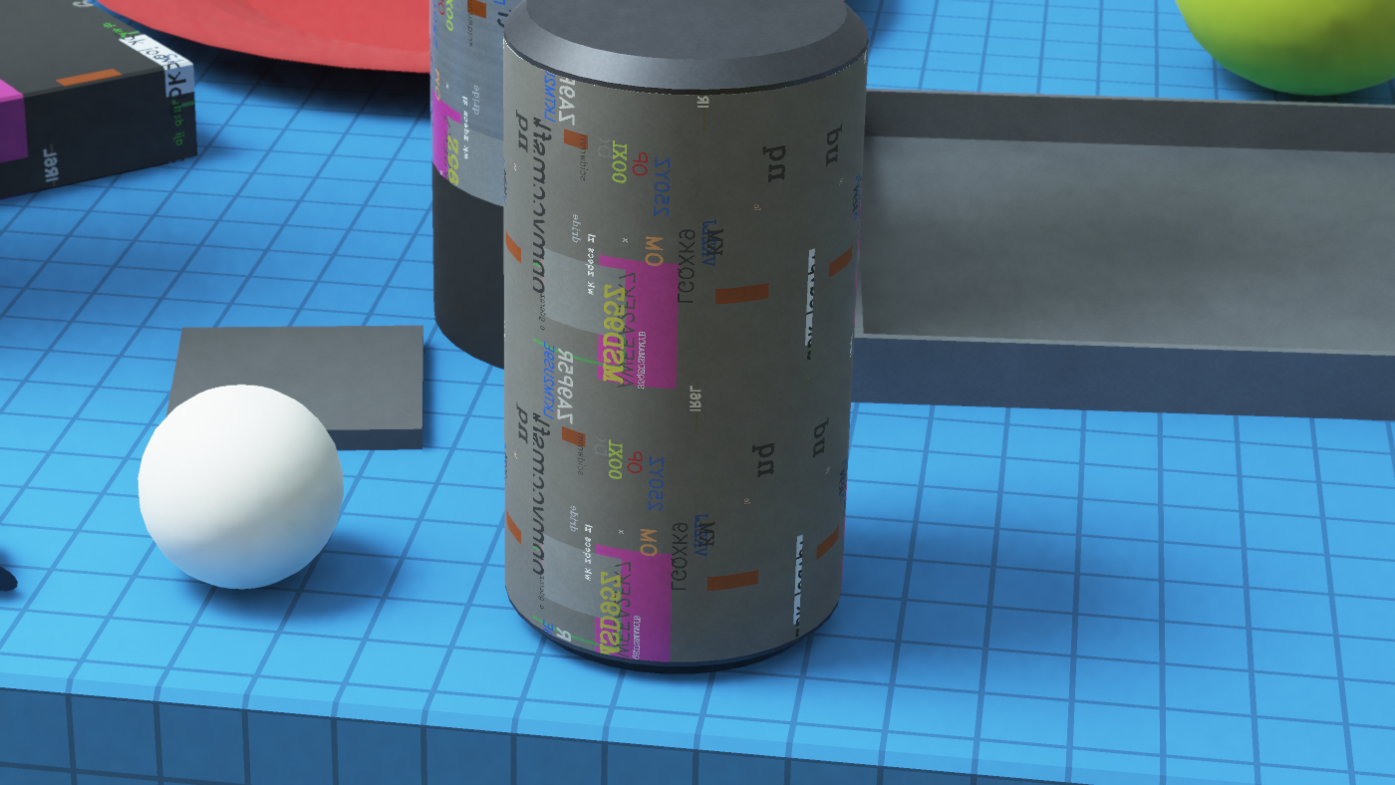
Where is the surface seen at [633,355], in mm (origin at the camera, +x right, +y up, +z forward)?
(-11, 7, 557)

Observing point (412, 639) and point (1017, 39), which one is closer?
point (412, 639)

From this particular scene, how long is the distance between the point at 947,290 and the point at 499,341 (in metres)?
0.11

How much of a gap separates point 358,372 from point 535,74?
6.47 inches

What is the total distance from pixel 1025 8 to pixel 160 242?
310 millimetres

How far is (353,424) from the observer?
2.202 feet

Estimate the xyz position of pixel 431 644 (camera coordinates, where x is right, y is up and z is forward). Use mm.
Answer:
(-51, -48, 596)

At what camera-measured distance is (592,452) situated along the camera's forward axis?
0.57 m

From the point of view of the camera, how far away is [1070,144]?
0.84 meters

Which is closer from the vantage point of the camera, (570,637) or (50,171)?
(570,637)

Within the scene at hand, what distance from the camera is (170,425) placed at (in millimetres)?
600

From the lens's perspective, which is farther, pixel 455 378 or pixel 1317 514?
pixel 455 378

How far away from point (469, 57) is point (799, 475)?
157 mm

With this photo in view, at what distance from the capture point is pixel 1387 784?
1.833 feet

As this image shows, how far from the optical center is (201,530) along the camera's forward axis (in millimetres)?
593

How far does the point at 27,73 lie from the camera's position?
0.80m

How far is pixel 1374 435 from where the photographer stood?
69.0 centimetres
